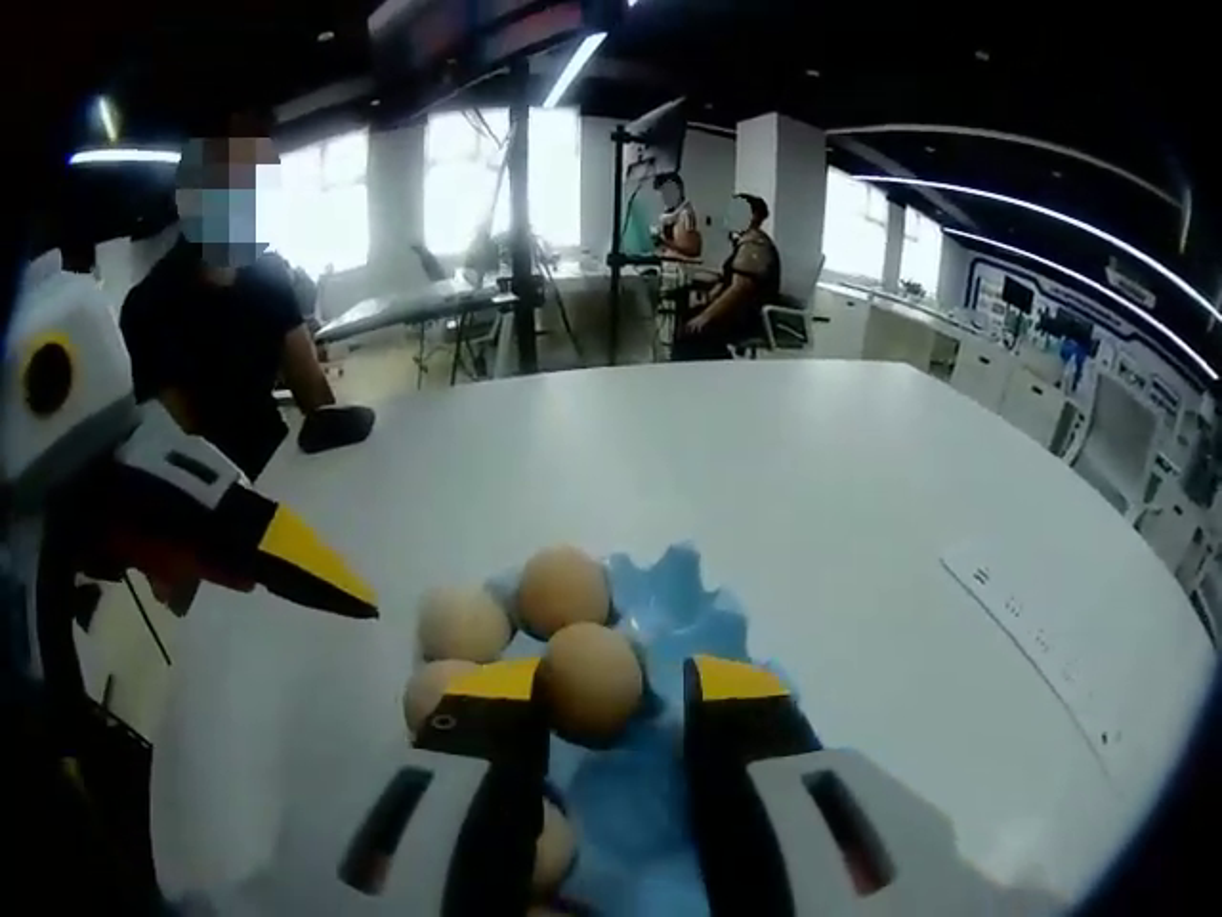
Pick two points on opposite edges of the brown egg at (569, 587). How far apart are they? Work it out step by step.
Actual size ≈ 4.0 cm
Endpoints: (517, 602), (604, 578)
Size in pixels = sqrt((604 - 517)^2 + (602 - 578)^2) = 90 px
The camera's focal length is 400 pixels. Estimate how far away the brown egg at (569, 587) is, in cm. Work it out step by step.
Depth = focal length * actual size / size in pixels = 400 * 4.0 / 90 = 17.8 cm
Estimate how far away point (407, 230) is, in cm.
317.3
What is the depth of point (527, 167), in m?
0.523
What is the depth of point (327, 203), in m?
2.660
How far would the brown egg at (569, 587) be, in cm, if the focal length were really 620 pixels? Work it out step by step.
Depth = focal length * actual size / size in pixels = 620 * 4.0 / 90 = 27.6 cm
